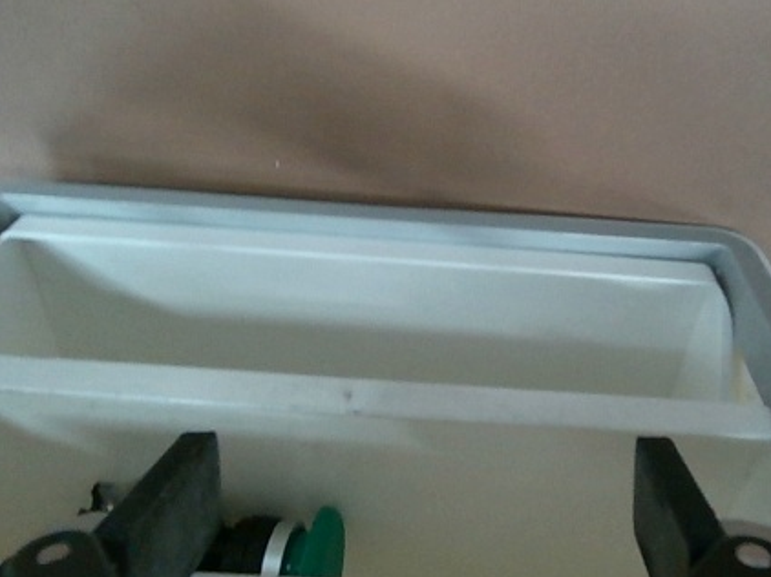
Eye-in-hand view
| the green-capped button at column 307, row 550 separation from fingertips (metres) | 0.067 |
